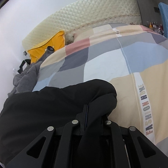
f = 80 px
Input: Which one is farther, camera-wise: pixel (96, 26) or pixel (124, 99)?
Output: pixel (96, 26)
Input: Depth of pixel (107, 21) from the viewer, in mm?
Output: 652
Input: What's nearer the camera in this picture, pixel (95, 105) or pixel (43, 36)?
Output: pixel (95, 105)
Input: How distant is pixel (40, 113) from pixel (96, 26), in mm?
Output: 837
Input: depth from camera for pixel (154, 111)
(Unit: mm)
Output: 124
Input: Quick one: depth of pixel (40, 113), in mm?
Output: 122
